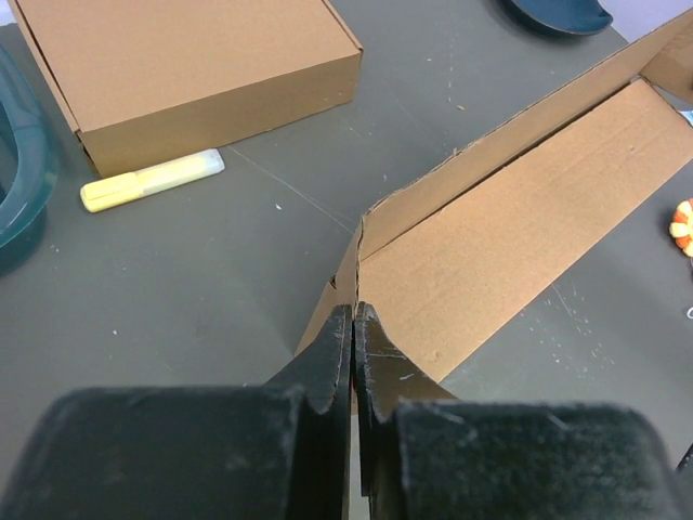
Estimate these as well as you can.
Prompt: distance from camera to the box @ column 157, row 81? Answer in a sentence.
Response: I'd say 34.0 centimeters.

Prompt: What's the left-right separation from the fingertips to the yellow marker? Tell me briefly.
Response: Looks like 19.2 centimeters to the left.

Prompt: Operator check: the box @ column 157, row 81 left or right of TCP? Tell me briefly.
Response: The box @ column 157, row 81? left.

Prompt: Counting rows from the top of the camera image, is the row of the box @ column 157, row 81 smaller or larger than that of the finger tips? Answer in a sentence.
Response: The row number is smaller for the box @ column 157, row 81.

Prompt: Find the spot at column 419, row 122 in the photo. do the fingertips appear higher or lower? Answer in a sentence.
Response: In the photo, the fingertips appear lower than the spot at column 419, row 122.

